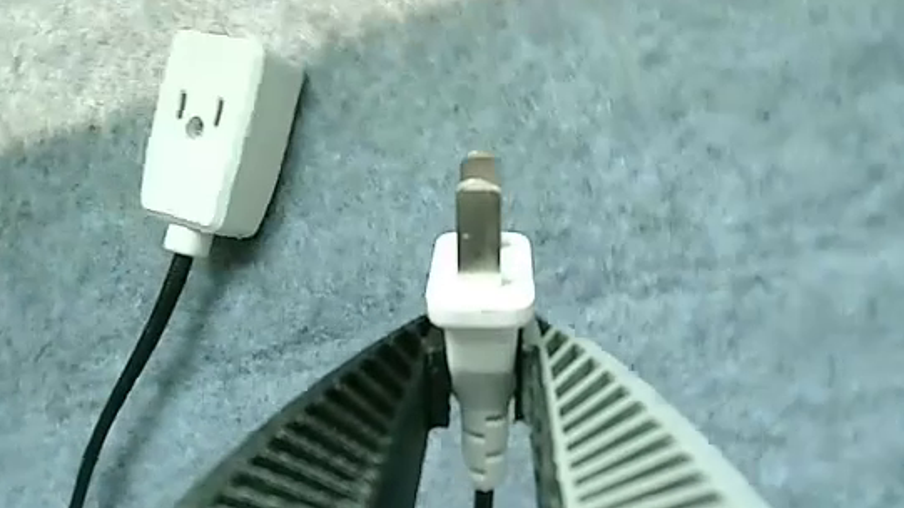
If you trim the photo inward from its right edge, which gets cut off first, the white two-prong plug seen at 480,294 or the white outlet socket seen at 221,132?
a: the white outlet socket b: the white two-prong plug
b
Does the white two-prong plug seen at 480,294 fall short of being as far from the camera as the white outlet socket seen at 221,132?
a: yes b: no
a
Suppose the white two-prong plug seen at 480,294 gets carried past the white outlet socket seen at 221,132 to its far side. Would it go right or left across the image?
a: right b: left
b
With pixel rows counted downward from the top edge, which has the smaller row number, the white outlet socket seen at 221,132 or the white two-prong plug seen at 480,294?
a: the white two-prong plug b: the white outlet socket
b
